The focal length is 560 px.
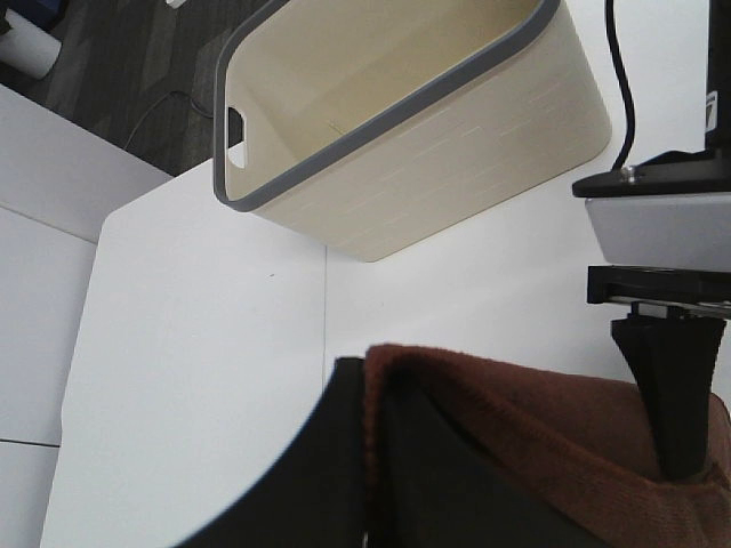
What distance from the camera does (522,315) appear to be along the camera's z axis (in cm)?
53.9

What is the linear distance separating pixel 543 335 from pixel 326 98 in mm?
412

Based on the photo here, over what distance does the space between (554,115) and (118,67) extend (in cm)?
357.2

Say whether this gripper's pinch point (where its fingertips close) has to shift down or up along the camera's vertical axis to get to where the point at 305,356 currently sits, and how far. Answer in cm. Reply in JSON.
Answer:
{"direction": "down", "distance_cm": 10.0}

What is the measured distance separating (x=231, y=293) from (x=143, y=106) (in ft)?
8.479

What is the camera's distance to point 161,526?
2.409 feet

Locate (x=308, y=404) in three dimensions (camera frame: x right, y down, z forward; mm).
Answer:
(-63, 182, 660)

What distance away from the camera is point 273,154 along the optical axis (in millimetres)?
673

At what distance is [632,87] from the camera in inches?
21.90

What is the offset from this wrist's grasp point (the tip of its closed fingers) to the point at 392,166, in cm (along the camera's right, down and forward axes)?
(2.7, -10.7, 39.0)

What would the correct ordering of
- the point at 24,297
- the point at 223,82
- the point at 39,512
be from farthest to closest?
the point at 24,297 → the point at 39,512 → the point at 223,82

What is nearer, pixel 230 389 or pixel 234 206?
pixel 234 206

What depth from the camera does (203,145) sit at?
252.0 cm

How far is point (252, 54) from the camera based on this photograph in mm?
672

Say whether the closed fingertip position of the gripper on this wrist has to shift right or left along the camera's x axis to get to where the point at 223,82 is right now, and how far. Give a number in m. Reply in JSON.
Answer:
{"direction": "left", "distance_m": 0.162}

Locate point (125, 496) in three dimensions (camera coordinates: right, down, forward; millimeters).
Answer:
(-336, 348, 802)

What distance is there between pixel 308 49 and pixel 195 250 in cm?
40.4

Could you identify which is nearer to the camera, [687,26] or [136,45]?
[687,26]

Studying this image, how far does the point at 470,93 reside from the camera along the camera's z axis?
0.446 meters

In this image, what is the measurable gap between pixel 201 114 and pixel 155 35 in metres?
1.014

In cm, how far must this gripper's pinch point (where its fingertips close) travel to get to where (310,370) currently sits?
57.3

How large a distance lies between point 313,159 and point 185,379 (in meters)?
0.475

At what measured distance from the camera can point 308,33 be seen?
660 mm

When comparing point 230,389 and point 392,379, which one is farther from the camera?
point 230,389

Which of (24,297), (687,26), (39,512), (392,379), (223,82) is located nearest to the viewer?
(392,379)

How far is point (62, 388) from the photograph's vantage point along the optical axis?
101.8 cm

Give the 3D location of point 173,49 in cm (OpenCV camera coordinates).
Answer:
(-103.4, -108.6, 308.9)
